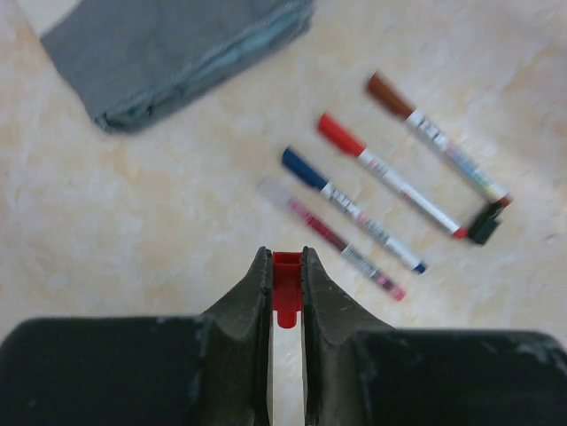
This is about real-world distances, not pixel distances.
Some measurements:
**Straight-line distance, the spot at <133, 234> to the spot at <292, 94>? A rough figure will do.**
around 175 millimetres

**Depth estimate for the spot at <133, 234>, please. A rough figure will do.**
around 288 millimetres

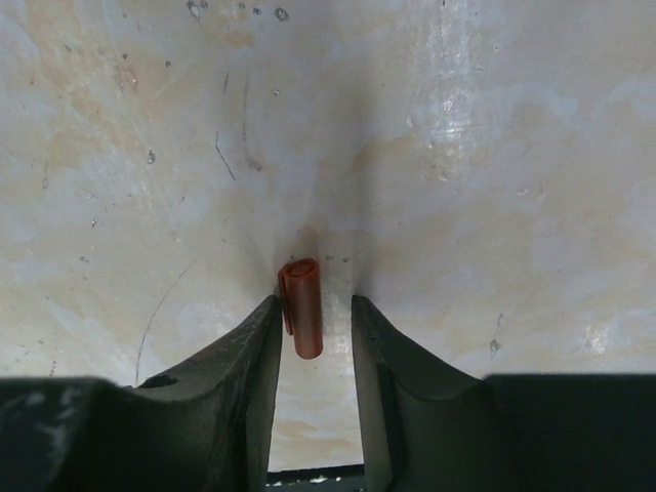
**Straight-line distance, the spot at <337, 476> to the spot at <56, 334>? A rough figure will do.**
around 161 millimetres

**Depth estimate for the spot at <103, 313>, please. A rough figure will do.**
around 154 millimetres

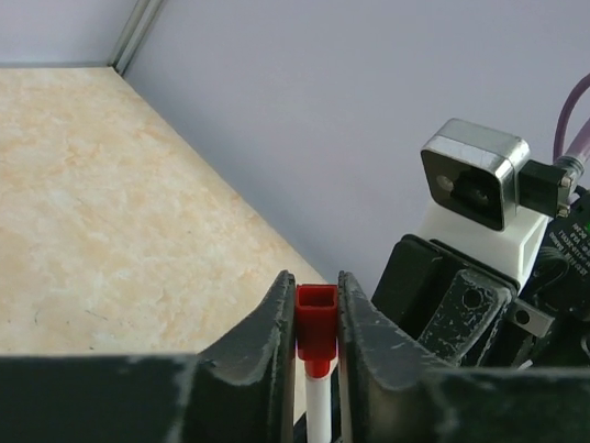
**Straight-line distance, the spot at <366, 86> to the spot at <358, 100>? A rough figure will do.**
around 26 millimetres

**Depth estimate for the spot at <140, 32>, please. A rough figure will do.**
around 802 millimetres

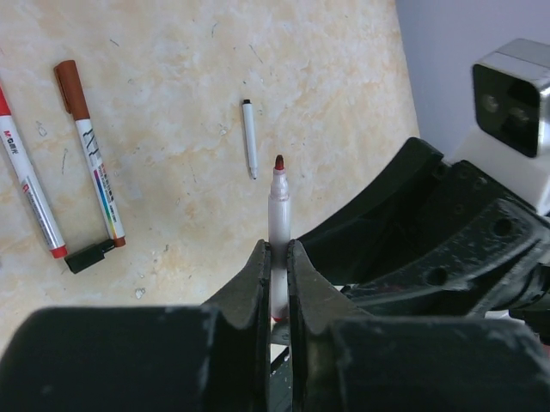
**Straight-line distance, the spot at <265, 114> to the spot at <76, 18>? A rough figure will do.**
around 192 millimetres

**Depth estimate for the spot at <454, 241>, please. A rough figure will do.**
around 147 millimetres

